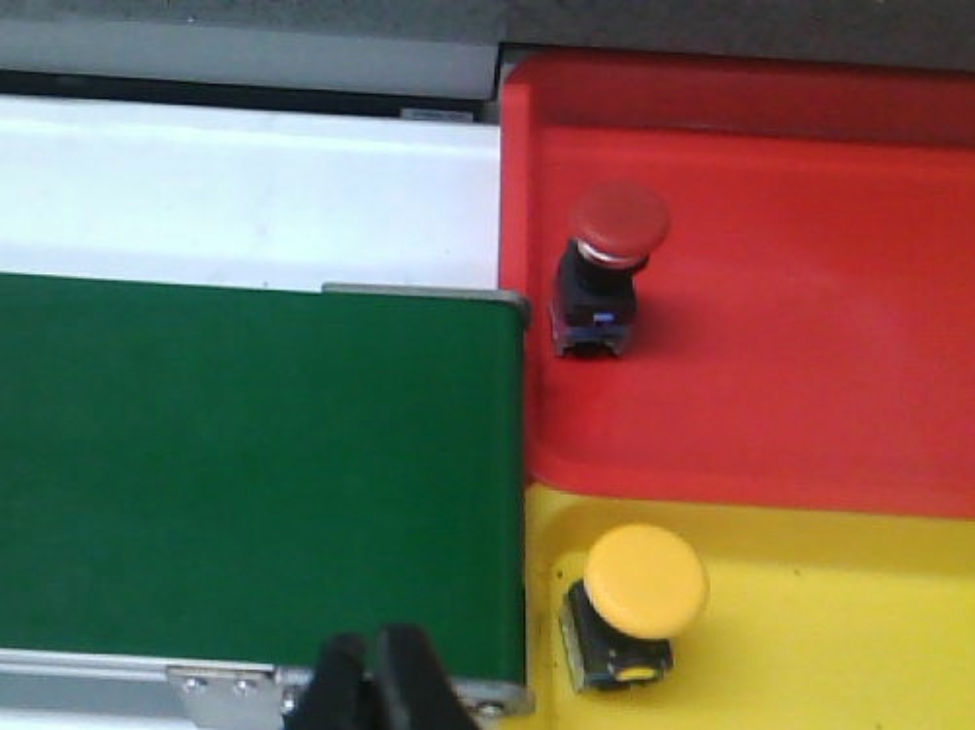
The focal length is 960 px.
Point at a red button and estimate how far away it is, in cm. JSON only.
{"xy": [617, 215], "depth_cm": 37.2}
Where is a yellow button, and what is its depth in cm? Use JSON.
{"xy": [643, 573], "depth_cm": 29.8}
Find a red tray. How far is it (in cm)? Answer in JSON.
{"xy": [808, 365], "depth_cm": 42.7}
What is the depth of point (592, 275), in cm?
38.8
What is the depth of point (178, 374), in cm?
34.5
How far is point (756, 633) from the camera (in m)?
0.365
